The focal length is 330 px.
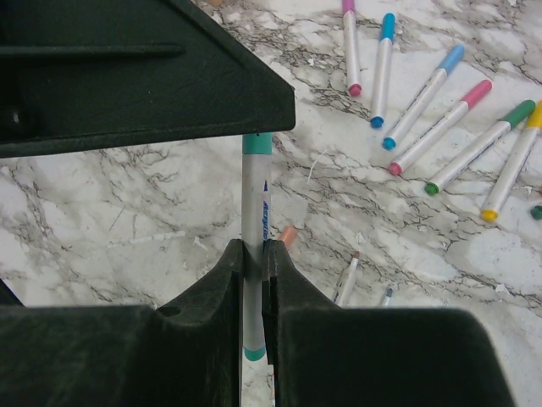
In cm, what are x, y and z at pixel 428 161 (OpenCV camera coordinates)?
(14.6, -4.1, 31.1)

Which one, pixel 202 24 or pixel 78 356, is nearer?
pixel 78 356

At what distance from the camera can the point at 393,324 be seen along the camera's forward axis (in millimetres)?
33

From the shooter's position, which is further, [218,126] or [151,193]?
[151,193]

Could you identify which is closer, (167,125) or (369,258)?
(167,125)

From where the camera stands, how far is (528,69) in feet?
1.020

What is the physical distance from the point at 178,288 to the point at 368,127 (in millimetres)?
247

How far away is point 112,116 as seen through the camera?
9.1cm

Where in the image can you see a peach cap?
(288,236)

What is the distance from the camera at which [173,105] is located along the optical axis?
0.309ft

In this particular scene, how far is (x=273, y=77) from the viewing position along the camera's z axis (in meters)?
0.098

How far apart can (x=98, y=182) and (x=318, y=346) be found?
0.397 meters

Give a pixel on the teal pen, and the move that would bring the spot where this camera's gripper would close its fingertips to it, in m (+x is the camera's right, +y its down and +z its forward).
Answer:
(255,195), offset (0.000, -0.022, -0.010)

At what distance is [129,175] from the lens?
1.205 ft

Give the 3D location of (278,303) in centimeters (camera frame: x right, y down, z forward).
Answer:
(0.1, 2.3, 7.9)

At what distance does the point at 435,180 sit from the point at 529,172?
8.3cm

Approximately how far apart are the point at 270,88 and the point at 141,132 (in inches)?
1.53

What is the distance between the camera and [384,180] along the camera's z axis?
1.034 feet

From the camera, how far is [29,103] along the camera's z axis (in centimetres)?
8.7
